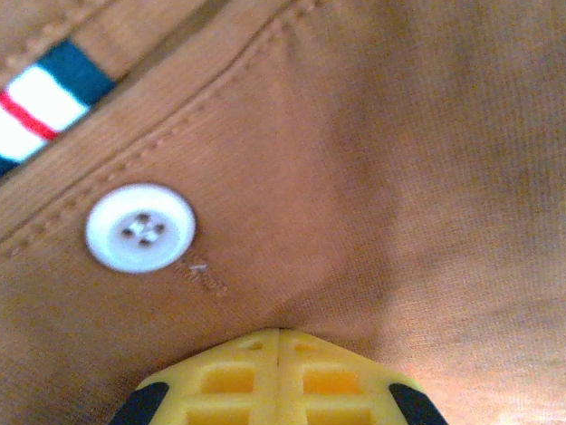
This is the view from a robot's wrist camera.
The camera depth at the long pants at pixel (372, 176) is 0.072 m.
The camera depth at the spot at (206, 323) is 0.077 m.
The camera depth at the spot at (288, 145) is 0.064 m.
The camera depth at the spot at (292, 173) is 0.066 m.
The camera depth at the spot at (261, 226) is 0.069 m.
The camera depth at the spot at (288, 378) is 0.066 m.
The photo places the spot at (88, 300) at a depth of 0.068 m.
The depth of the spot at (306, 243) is 0.075 m.
